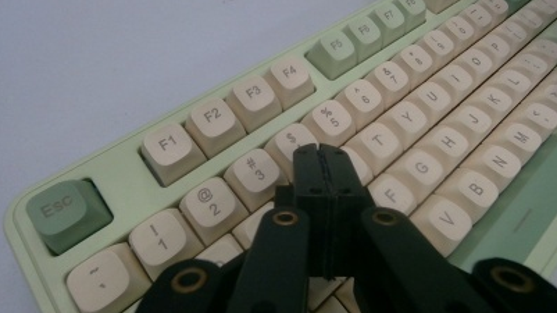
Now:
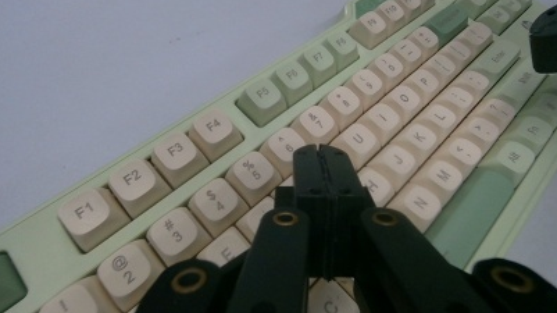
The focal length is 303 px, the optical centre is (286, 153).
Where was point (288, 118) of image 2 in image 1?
[359, 74]
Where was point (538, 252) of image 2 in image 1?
out of view
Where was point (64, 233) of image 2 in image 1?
[145, 166]
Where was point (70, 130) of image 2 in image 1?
[128, 79]
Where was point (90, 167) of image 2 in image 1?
[151, 116]
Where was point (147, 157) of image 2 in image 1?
[225, 98]
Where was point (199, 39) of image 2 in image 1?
[252, 1]
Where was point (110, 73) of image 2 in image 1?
[165, 27]
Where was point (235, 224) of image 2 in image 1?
hidden
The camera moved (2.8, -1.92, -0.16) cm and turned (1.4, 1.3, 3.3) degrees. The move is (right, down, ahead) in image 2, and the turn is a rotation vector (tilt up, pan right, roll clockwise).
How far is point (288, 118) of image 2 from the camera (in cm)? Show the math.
Match in image 1: (359, 74)
Lens distortion: small
With the camera's turn undone = (359, 74) rotated by (-1.4, -1.3, -3.3) degrees = (347, 78)
Parallax in x = 347 - 288 = 59 px
Pixels from centre = 347 - 286 = 61 px
Depth = (focal length * move right - pixels from centre * move ahead) / parallax = (303 * 2.8 - 61 * (-0.16)) / 59 = (848.4 - (-9.76)) / 59 = 858.16 / 59 = 14.5 cm
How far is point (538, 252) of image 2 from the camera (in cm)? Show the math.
Match in image 1: out of view, so can't triangulate
Depth ≈ 14.7 cm
